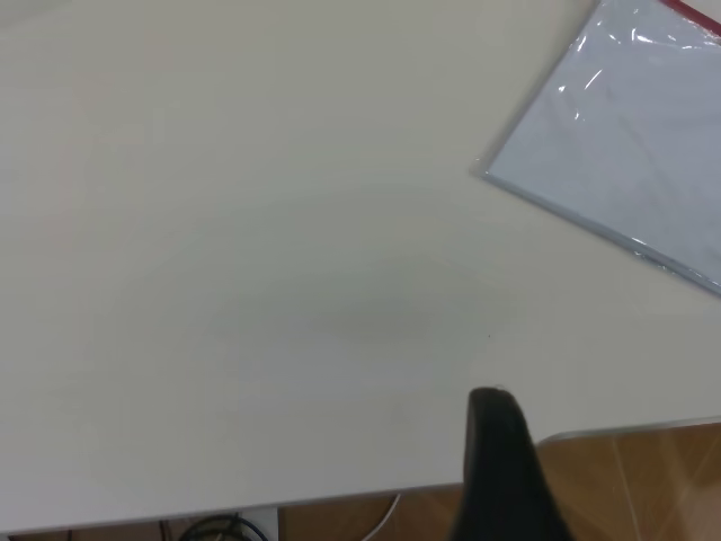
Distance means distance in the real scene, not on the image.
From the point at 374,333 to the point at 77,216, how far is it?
0.245 meters

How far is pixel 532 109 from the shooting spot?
0.567 metres

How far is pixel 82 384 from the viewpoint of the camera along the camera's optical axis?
0.468 meters

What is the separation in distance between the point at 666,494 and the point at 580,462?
0.548 feet

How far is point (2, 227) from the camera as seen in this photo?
1.726ft

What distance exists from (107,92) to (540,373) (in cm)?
41.6

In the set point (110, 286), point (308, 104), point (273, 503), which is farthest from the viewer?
point (308, 104)

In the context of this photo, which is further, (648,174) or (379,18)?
(379,18)

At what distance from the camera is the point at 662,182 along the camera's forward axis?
534 millimetres

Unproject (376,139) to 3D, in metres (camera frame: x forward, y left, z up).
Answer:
(0.557, -0.007, 0.113)

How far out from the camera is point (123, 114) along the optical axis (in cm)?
57.1

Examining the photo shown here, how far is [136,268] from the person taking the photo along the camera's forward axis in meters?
0.507

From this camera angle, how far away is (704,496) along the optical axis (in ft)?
4.368

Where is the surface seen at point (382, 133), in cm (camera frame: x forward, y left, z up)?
(55.9, -1.2, 11.8)

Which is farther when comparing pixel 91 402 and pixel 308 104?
pixel 308 104

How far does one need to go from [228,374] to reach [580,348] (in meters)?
0.242

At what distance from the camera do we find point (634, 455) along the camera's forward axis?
136.0cm

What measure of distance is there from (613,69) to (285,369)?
36.8cm

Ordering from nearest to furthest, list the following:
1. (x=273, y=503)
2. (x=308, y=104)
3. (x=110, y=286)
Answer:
(x=273, y=503)
(x=110, y=286)
(x=308, y=104)

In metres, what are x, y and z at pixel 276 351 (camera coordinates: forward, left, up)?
(0.477, 0.063, -0.050)

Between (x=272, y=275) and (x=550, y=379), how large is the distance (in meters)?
0.208

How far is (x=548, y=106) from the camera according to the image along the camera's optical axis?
56.7cm

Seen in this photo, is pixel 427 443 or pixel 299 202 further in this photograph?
pixel 299 202
